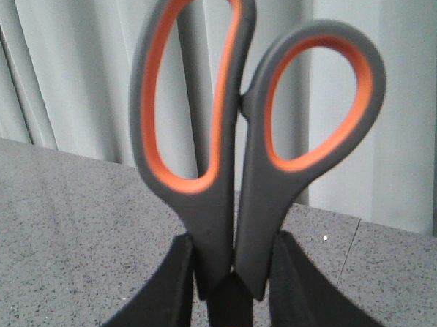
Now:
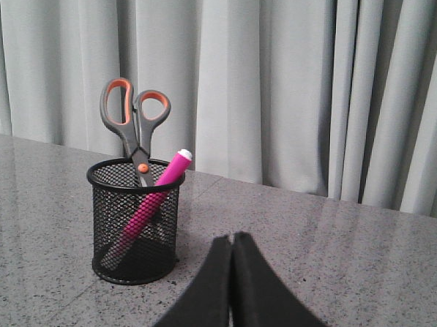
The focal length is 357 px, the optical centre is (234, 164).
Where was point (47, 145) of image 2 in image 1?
[98, 163]
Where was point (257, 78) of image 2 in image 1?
[435, 47]
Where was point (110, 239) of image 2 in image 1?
out of view
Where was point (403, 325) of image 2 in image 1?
out of view
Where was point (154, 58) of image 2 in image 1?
hidden
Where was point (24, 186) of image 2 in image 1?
[53, 274]
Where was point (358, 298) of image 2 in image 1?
out of view
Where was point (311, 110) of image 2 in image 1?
out of view
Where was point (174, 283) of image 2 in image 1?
out of view
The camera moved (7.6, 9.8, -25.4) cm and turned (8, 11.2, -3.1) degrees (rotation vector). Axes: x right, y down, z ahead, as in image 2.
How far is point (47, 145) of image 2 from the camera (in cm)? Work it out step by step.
In image 1: (98, 163)
Lens distortion: small
Without the rotation = (98, 163) rotated by (-8, -11.2, 3.1) degrees = (8, 206)
Disparity in y = 206 − 145 = 61 px
Pixels from centre = 206 − 164 = 42 px
Depth = (focal length × move down − pixels from centre × move ahead) / disparity = (357 × 9.8 − 42 × (-25.4)) / 61 = (3498.6 − (-1066.8)) / 61 = 4565.4 / 61 = 74.8 cm
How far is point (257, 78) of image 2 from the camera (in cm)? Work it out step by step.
In image 1: (435, 47)
Lens distortion: small
Without the rotation = (435, 47) rotated by (-8, -11.2, 3.1) degrees = (351, 115)
Disparity in x = 351 − 257 = 94 px
Pixels from centre = 351 − 234 = 117 px
Depth = (focal length × move right − pixels from centre × move ahead) / disparity = (357 × 7.6 − 117 × (-25.4)) / 94 = (2713.2 − (-2971.8)) / 94 = 5685 / 94 = 60.5 cm
